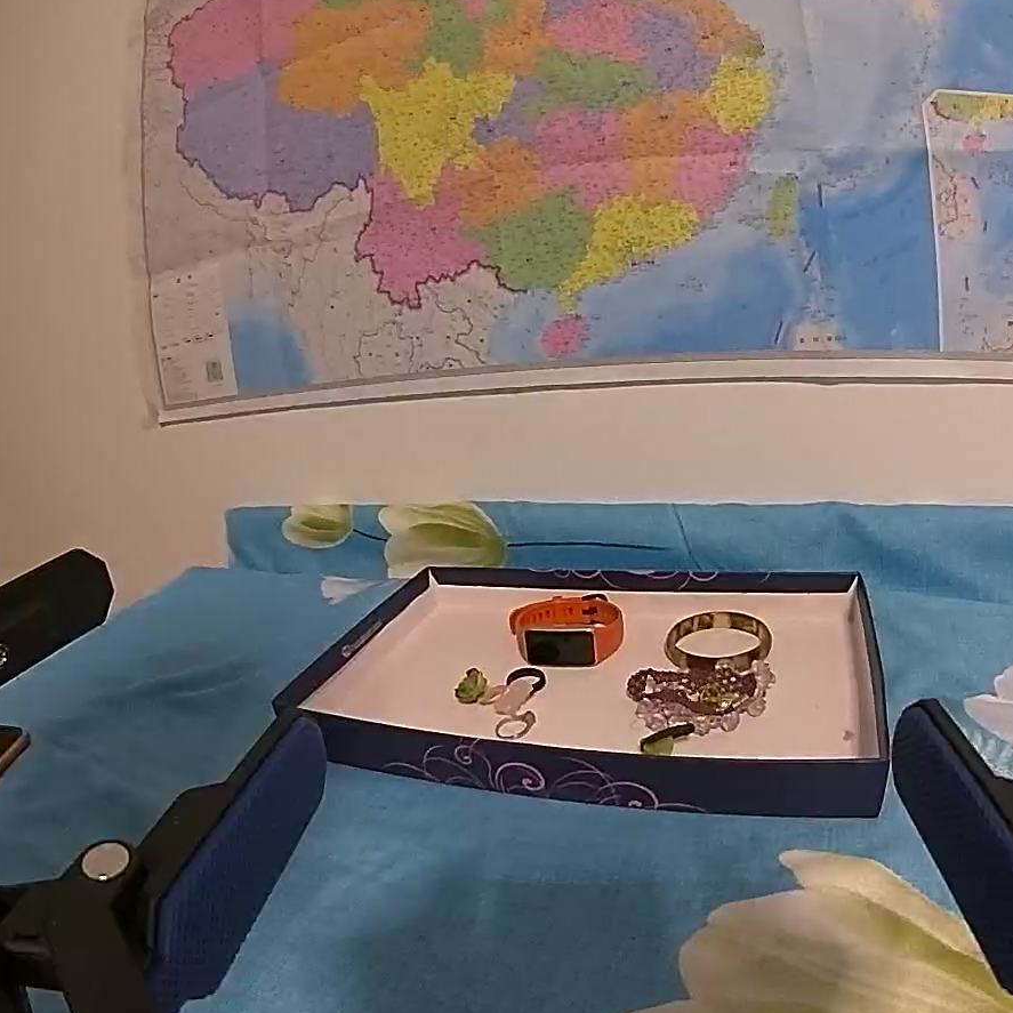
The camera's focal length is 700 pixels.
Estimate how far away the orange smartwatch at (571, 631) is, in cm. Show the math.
True size: about 6.3 cm
Edge pixels: (515, 638), (622, 626)
Size in the image = sqrt((622 - 515)^2 + (638 - 626)^2) = 108 px
Distance = focal length * true size / size in the image = 700 * 6.3 / 108 = 40.8 cm
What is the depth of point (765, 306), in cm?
47.1
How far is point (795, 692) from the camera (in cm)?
35.5
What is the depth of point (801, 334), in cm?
47.1
